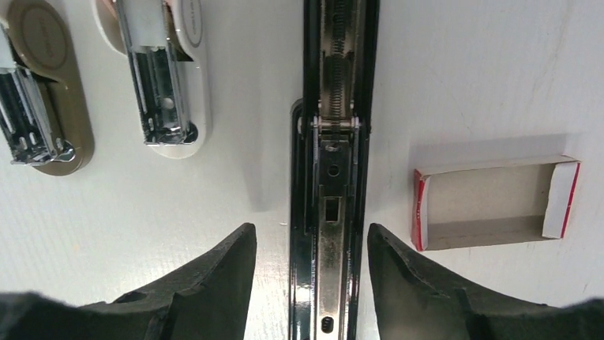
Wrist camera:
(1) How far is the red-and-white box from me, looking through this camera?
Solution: 15.6 centimetres
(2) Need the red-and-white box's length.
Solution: 6.9 centimetres
